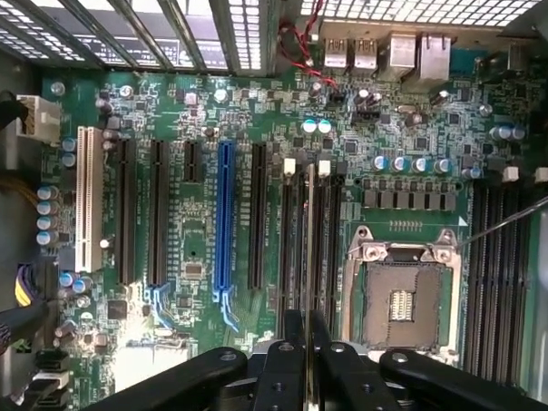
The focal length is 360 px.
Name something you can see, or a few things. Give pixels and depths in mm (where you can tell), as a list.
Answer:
- empty processor socket [400,294]: 229 mm
- ram [309,253]

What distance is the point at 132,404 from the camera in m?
0.076

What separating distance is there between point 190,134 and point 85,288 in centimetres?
11.4

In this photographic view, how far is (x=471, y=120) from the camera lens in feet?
0.754

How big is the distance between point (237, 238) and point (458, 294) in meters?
0.150

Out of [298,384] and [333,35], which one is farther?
[333,35]

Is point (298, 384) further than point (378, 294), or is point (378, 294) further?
point (378, 294)

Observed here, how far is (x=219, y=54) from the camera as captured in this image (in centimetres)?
19.8

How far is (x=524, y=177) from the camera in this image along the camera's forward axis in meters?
0.218

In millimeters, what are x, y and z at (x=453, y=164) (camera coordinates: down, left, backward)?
(-26, -116, -230)

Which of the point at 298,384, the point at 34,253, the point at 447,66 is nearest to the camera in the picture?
the point at 298,384

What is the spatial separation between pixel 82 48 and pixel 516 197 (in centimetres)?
27.4

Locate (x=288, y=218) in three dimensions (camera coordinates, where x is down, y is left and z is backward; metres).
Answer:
(0.008, -0.009, -0.225)

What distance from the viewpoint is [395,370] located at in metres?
0.095

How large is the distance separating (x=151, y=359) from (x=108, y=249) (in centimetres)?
7.5

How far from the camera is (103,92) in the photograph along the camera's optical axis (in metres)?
0.222

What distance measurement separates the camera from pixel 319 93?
225 mm

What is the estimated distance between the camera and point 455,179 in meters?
0.230
